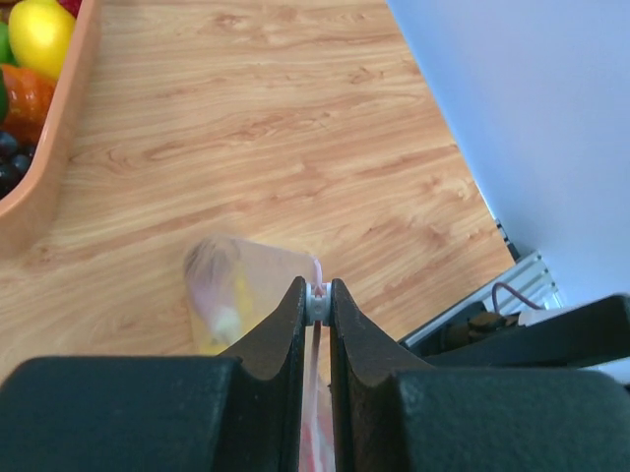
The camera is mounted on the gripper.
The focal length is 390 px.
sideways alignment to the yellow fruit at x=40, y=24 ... Left by 26 centimetres
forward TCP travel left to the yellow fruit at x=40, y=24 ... 30 centimetres
